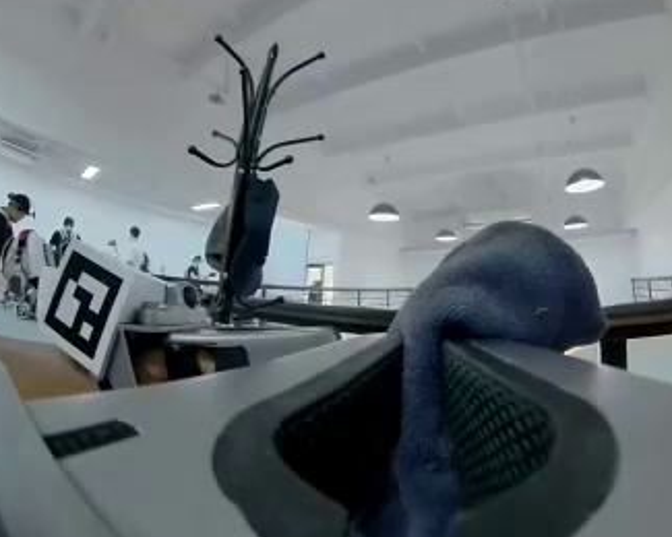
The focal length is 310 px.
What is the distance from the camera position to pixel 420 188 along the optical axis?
21.275 ft

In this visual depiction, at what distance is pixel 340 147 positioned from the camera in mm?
5743

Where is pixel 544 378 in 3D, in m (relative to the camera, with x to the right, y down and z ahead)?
(0.050, 0.031, 0.070)

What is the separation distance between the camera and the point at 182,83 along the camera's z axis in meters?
4.011

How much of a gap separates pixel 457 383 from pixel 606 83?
550.6cm

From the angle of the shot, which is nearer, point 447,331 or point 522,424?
point 522,424

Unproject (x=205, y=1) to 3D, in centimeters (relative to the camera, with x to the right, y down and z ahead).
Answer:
(-170.2, -286.0, 276.8)

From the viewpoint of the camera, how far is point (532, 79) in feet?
10.797

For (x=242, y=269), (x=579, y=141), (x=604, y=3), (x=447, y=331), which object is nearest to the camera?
(x=447, y=331)

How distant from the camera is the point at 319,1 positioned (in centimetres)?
274.9

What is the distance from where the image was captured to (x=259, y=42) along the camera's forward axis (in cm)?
347.8

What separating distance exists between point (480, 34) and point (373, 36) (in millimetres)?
1394

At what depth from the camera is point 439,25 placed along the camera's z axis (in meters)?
2.838

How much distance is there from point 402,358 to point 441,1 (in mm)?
3925

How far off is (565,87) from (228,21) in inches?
190.51

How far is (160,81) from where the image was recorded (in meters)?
4.017

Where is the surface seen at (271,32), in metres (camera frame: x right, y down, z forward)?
(-0.972, -2.854, 3.279)

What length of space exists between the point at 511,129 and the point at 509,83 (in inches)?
43.32

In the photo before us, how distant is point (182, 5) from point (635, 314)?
180.28 inches

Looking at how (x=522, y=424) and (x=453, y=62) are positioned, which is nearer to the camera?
(x=522, y=424)

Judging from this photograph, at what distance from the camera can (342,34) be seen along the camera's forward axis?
3.218 meters

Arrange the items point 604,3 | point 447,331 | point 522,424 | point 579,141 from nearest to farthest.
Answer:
1. point 522,424
2. point 447,331
3. point 604,3
4. point 579,141

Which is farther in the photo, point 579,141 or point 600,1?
point 579,141
